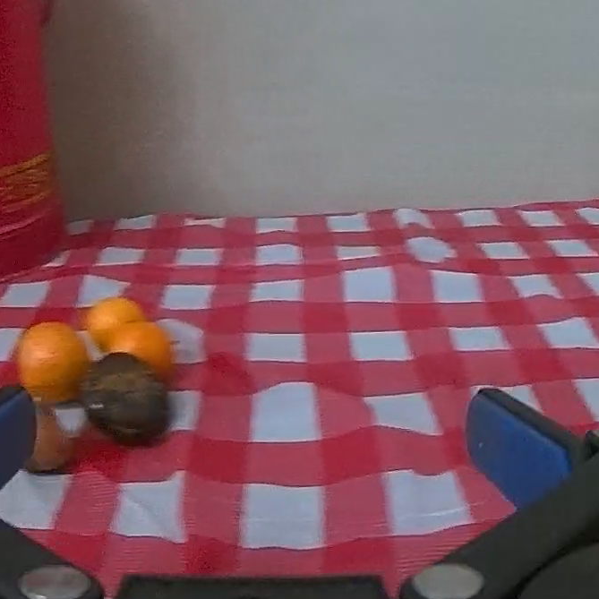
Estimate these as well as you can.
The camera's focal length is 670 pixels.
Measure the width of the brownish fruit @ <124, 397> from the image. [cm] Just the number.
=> 4.2
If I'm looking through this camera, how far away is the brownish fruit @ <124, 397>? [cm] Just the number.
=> 27.3
